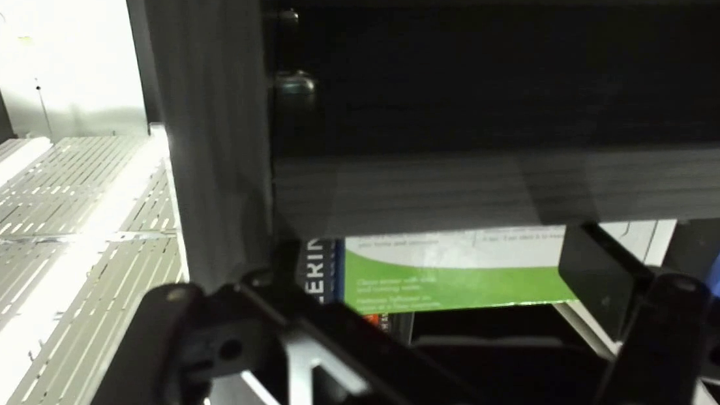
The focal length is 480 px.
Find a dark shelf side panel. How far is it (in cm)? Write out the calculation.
Position in the image: (209, 112)
Opposite edges: (163, 120), (267, 106)
Apparent span = √((267 − 163)² + (120 − 106)²) = 105 px
True span ≈ 2.5 cm
Distance from the camera = focal length × true span ÷ apparent span = 480 × 2.5 ÷ 105 = 11.4 cm
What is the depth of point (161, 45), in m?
0.11
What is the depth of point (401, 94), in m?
0.18
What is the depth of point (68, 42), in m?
5.70
